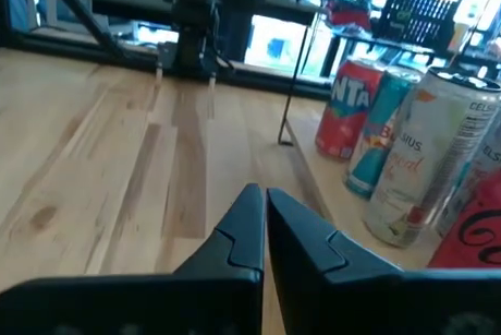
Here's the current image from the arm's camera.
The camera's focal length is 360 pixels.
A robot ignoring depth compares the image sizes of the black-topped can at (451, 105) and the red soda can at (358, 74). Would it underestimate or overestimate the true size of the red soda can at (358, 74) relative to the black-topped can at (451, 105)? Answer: Underestimate.
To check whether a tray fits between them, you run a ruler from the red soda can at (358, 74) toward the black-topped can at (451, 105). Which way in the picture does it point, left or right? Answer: Right.
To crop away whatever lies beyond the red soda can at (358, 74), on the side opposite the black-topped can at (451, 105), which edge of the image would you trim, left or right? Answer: Left.
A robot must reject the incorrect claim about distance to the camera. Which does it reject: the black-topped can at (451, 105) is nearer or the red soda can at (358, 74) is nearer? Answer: The red soda can is nearer.
